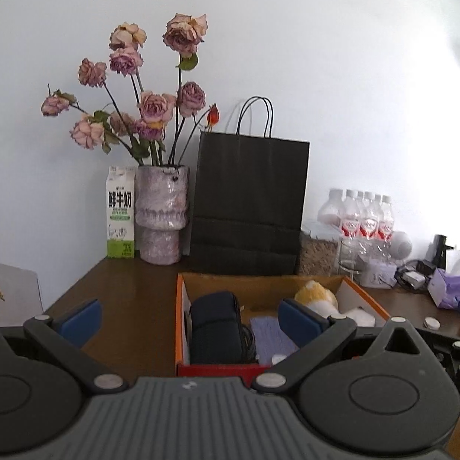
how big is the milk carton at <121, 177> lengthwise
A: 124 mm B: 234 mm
B: 234 mm
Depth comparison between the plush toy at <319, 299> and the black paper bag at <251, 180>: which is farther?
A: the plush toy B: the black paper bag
B: the black paper bag
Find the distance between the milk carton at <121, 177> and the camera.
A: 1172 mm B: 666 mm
B: 666 mm
